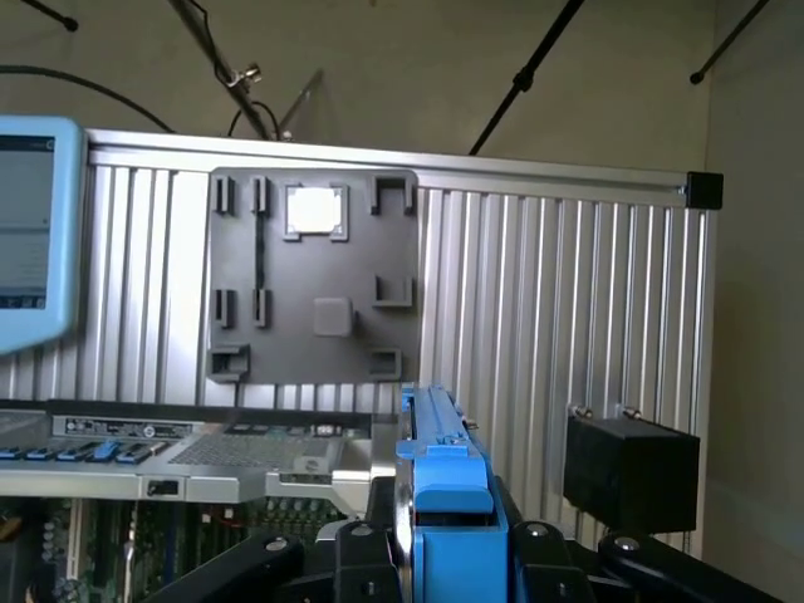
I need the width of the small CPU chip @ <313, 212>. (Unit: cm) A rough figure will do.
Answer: It's about 6cm across.
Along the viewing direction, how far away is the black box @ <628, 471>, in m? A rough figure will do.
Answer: 0.42m.
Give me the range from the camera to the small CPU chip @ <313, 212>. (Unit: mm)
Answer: Roughly 485mm.
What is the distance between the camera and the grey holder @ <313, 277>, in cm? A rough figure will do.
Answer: It's roughly 50cm from the lens.
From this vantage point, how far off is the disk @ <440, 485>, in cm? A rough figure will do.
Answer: The depth is 10cm.
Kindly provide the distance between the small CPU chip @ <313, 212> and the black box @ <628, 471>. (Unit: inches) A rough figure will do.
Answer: Just about 15in.
